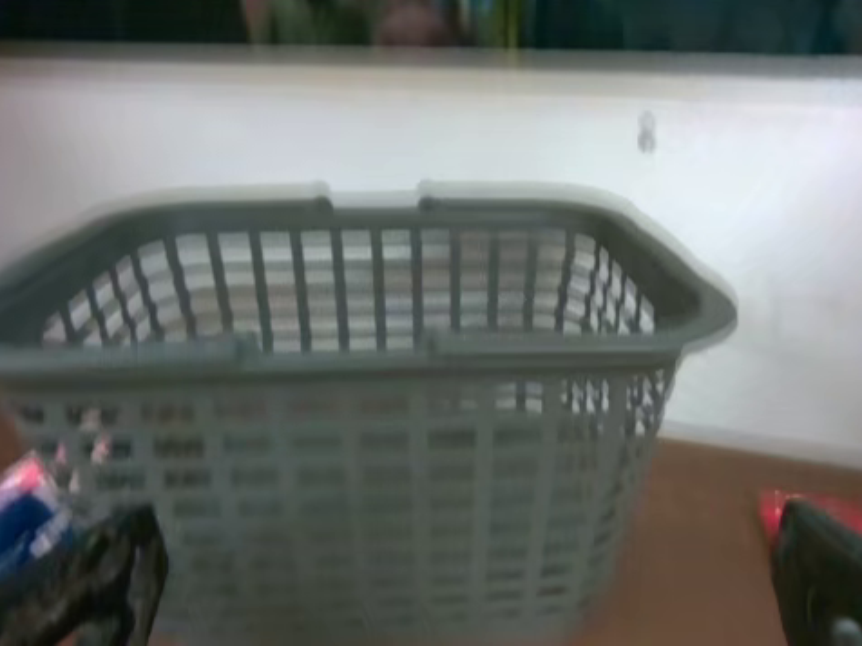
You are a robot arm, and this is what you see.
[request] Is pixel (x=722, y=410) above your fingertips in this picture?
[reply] Yes.
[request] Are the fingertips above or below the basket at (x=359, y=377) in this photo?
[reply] Below.
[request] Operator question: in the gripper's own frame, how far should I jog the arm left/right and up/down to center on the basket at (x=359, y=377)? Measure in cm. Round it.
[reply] Left: 6 cm / down: 7 cm.
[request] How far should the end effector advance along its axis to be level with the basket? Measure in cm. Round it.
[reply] 17 cm.
